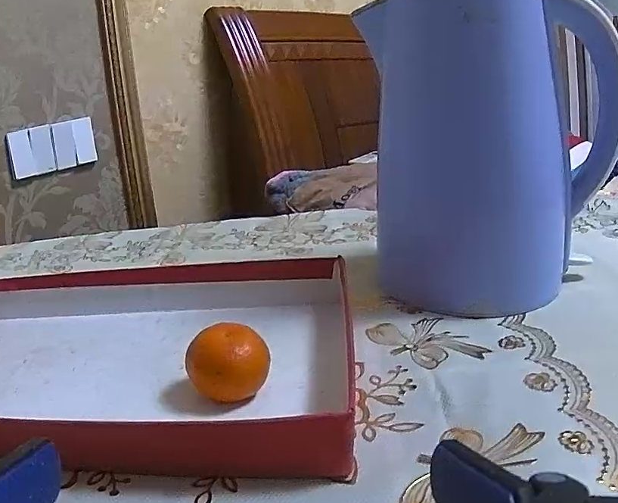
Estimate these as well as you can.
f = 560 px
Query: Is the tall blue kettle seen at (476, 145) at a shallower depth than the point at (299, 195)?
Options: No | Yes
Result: Yes
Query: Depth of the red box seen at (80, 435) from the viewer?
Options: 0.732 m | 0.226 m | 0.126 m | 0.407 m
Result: 0.226 m
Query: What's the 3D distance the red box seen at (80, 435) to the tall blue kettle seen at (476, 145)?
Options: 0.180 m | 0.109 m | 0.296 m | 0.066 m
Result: 0.296 m
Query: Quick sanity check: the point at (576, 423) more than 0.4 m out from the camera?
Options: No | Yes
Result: No
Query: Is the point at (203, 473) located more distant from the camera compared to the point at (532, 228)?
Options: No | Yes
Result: No
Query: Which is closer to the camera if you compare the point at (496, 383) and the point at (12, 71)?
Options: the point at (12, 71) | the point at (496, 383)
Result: the point at (496, 383)
